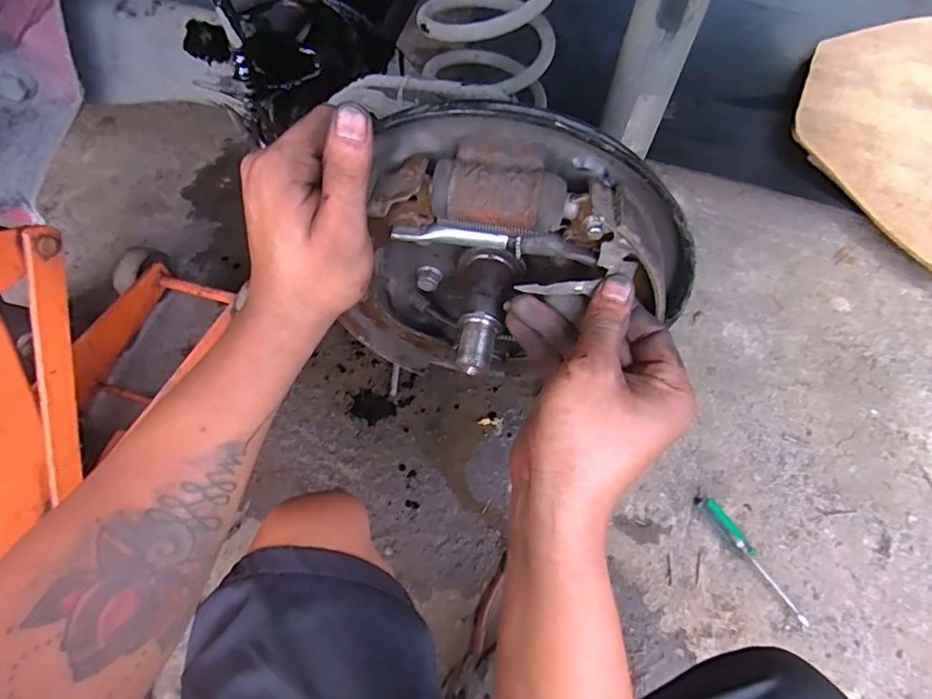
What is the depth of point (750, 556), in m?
0.699
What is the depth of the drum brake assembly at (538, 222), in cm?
30.4
